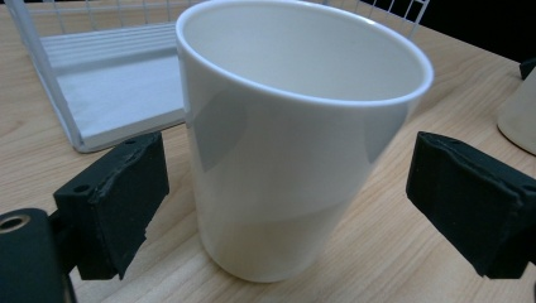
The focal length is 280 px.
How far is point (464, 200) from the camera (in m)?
0.072
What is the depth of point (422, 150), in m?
0.085
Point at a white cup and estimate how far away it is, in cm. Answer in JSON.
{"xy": [306, 80], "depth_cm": 12.6}
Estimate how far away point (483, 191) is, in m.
0.066
